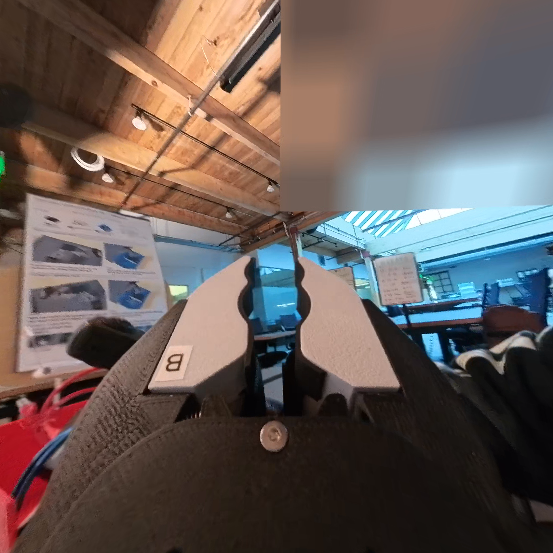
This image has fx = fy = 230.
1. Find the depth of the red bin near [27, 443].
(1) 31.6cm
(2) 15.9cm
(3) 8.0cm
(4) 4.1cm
(1) 31.6cm
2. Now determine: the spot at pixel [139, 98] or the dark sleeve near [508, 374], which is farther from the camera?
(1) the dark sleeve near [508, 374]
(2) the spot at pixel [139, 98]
(2) the spot at pixel [139, 98]
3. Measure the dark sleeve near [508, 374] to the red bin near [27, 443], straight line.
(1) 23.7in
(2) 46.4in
(1) 23.7in
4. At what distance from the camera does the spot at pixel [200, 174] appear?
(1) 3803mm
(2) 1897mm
(1) 3803mm
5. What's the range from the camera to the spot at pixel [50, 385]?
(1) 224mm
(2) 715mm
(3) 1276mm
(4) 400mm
(3) 1276mm
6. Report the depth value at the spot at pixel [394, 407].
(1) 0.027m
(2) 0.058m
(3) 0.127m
(2) 0.058m
